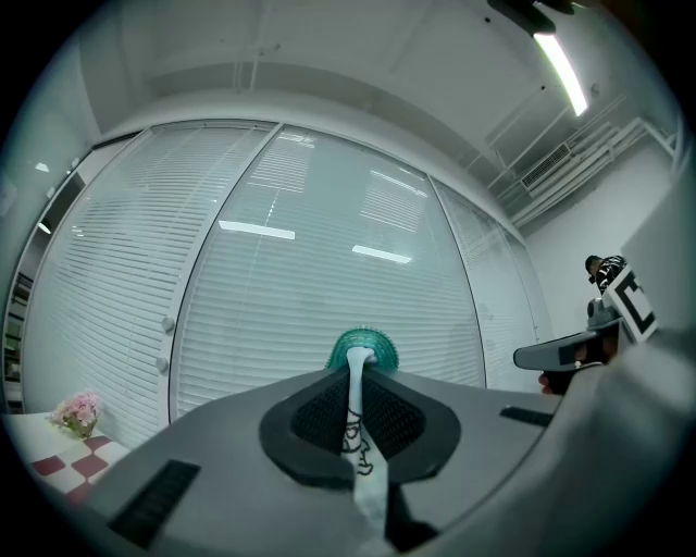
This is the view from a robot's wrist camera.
camera distance: point 456,156 less than point 426,269? Answer: No
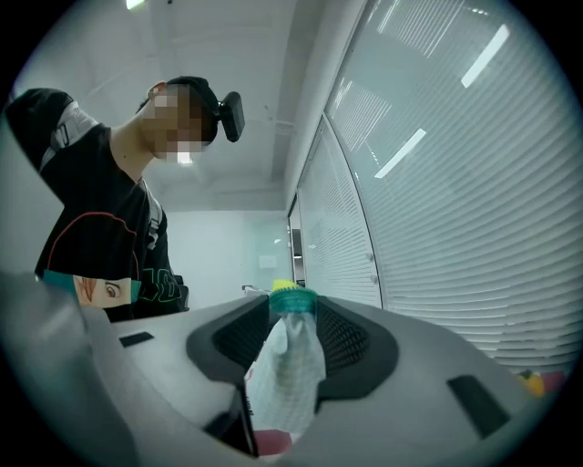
camera distance: point 372,261 less than point 203,224? Answer: Yes
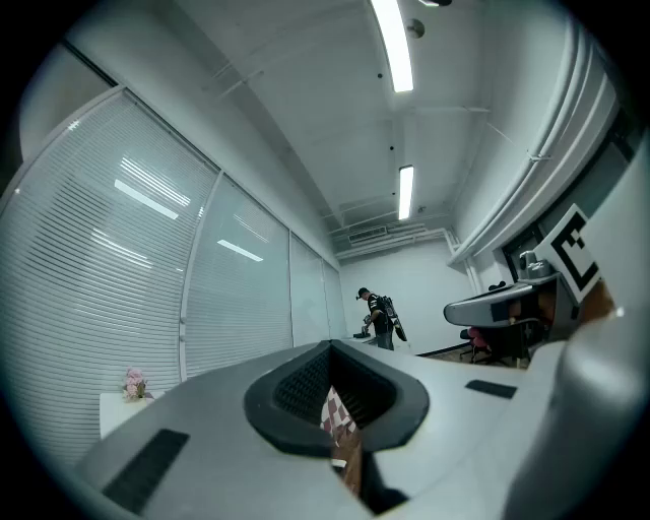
camera distance: point 352,252 less than point 405,216? Answer: No
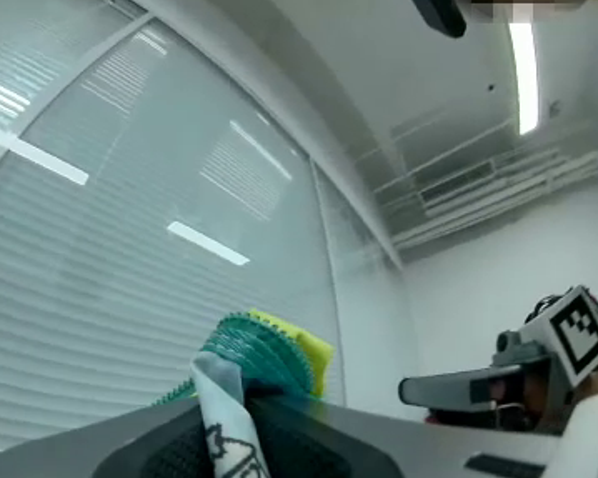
camera distance: point 230,167 less than point 110,272? Answer: No
